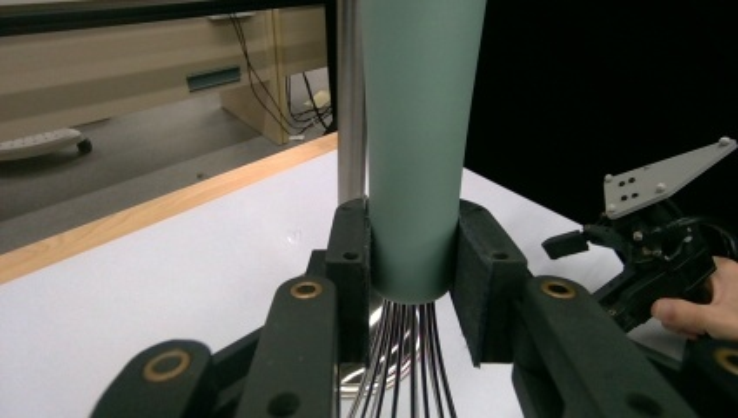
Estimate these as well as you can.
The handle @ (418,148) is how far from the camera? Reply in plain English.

Its depth is about 8.1 centimetres.

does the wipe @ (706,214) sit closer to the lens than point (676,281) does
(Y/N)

I can't spot any wipe.

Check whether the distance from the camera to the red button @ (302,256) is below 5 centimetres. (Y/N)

I can't find the red button in this picture.

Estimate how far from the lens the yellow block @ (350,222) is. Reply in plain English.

I can't spot any yellow block.

